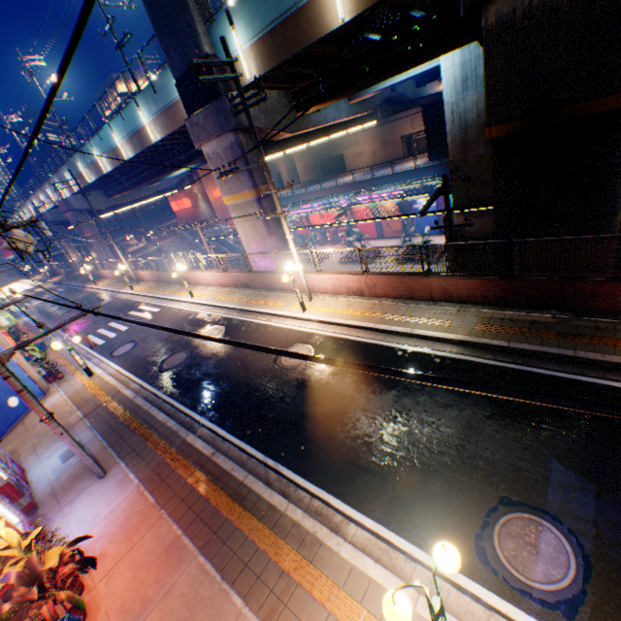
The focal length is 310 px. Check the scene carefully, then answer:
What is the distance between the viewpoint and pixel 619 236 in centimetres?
734

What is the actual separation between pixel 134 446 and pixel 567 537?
1042 centimetres

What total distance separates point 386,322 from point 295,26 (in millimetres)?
11402

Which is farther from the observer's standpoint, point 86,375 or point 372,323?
point 86,375

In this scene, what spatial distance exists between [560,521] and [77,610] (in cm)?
857

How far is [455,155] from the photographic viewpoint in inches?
719

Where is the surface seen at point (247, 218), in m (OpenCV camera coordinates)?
(-3.59, -5.26, 17.80)

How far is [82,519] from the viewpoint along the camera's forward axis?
7652 mm

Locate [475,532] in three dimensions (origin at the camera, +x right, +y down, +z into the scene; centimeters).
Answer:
(281, 377, 527)

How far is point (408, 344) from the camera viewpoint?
10.0m

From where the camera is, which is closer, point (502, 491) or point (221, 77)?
point (502, 491)

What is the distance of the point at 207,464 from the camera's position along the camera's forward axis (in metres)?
7.99

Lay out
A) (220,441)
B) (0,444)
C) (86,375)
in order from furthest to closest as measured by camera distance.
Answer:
(86,375) > (0,444) > (220,441)

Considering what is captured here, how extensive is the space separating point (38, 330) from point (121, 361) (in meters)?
15.7

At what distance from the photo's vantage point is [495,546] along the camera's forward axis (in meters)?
5.03

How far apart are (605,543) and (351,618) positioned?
3.98 metres

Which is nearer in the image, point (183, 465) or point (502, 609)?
point (502, 609)

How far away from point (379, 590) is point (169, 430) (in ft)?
23.8

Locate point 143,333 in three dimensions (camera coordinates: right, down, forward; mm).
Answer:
(-9745, 1328, 18078)

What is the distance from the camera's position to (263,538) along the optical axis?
19.7 ft

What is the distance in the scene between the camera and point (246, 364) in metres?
11.9

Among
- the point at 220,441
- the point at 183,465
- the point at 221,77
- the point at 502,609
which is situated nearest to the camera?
the point at 502,609

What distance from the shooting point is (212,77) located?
9.86 meters
